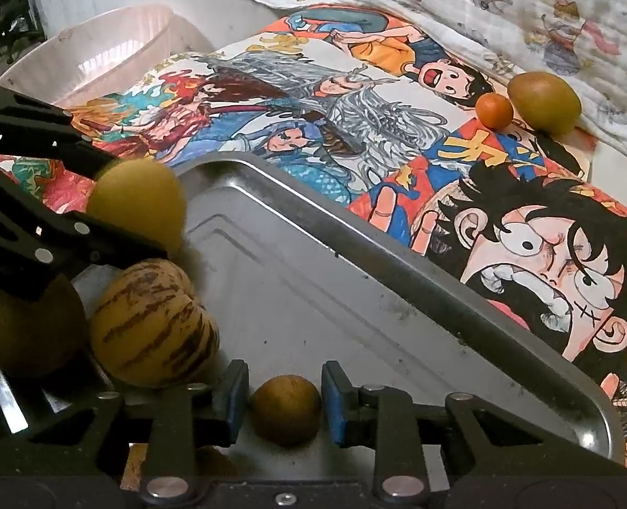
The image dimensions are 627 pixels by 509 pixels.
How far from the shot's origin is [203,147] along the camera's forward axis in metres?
0.277

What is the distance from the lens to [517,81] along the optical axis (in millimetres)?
310

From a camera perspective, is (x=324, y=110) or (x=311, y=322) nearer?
(x=311, y=322)

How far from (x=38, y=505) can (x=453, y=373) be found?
0.172 m

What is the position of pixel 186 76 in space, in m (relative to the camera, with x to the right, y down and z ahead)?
(-0.113, -0.164, 0.328)

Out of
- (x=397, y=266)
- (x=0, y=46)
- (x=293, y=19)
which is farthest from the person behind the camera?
(x=0, y=46)

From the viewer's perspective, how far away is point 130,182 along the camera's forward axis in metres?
0.183

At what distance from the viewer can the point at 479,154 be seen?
0.286 meters

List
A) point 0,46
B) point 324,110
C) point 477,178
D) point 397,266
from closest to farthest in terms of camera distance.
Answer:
point 397,266 → point 477,178 → point 324,110 → point 0,46

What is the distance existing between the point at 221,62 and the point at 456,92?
0.750 ft

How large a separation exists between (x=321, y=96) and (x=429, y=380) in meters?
0.252

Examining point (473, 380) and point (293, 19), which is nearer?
point (473, 380)

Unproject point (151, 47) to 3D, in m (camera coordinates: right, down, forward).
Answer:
(-0.319, -0.426, 0.692)

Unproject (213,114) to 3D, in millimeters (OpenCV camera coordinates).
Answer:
(-77, -111, 295)

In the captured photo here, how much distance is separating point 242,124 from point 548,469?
284 millimetres

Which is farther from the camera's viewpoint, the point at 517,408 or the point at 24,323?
the point at 517,408

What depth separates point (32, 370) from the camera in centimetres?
14.5

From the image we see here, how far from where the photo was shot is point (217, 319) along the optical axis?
7.54 inches

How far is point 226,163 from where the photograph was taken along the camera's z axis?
0.841ft

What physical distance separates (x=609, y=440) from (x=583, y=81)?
0.324 meters

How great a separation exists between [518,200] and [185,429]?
0.258 metres

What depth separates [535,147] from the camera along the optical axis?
0.300 metres

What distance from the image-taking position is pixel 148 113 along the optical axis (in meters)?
0.309
